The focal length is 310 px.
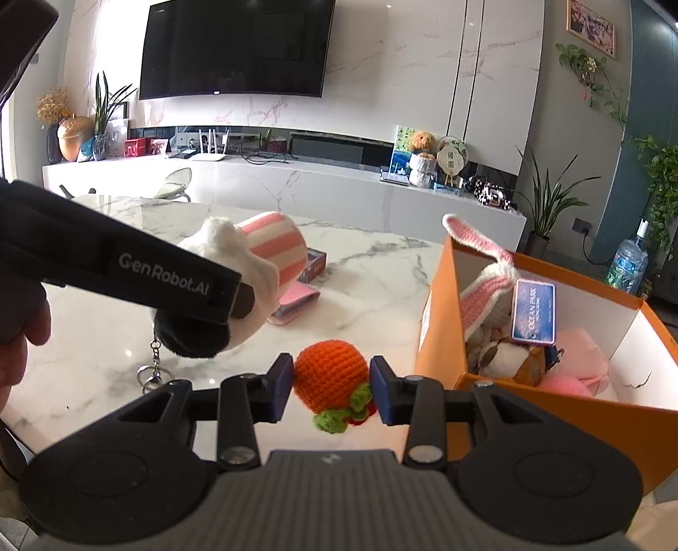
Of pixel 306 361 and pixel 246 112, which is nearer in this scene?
pixel 306 361

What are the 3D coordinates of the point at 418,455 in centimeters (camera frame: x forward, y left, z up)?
(5.6, -1.6, -3.6)

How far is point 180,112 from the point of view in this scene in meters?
1.683

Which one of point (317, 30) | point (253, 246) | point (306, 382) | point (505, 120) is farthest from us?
point (505, 120)

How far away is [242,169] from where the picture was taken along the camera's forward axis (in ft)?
5.166

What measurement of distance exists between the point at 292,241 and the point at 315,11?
1.709 m

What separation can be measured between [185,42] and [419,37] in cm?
133.5

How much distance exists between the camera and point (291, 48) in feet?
4.450

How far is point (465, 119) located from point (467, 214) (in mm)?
558

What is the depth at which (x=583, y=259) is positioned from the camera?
1.814 metres

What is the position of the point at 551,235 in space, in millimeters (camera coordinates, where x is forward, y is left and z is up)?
(1801, -1426, 277)

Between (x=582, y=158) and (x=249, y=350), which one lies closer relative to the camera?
(x=249, y=350)

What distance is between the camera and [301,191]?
1598 millimetres

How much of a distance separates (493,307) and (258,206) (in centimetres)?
157.5

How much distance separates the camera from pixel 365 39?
1397 millimetres

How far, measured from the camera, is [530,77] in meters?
1.339

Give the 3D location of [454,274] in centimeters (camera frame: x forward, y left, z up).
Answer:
(22.9, -8.6, 0.1)

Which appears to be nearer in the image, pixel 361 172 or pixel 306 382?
pixel 306 382

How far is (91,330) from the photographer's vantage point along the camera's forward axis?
0.267 metres

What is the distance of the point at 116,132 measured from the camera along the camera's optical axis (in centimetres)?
170.5

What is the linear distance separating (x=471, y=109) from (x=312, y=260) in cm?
161.5

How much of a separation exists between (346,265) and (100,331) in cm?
34.4

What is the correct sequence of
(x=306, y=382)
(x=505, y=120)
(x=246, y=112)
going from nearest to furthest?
(x=306, y=382), (x=505, y=120), (x=246, y=112)
